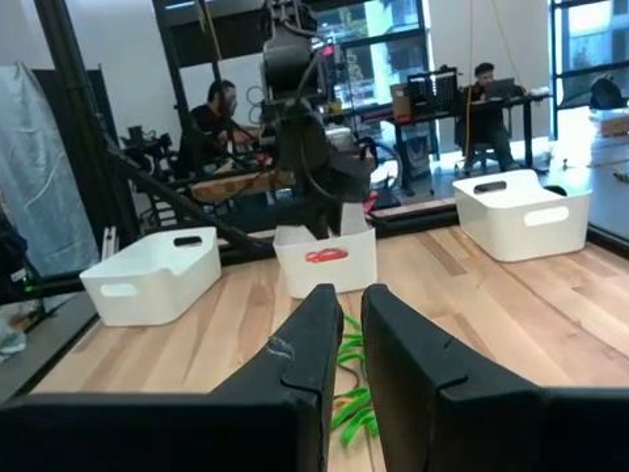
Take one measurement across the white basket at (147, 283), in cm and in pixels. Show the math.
Real size ≈ 19.6 cm
Opposite edges: (96, 310), (217, 249)
Size in pixels = √((217 - 96)² + (310 - 249)²) = 136 px
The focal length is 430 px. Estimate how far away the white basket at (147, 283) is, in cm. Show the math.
Depth = focal length × real size / size in pixels = 430 × 19.6 / 136 = 62.0 cm
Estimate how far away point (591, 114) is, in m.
3.945
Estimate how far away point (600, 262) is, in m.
0.530
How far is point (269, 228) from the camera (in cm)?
99.4
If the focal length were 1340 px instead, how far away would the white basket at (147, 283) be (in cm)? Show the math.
Depth = focal length × real size / size in pixels = 1340 × 19.6 / 136 = 193.1 cm
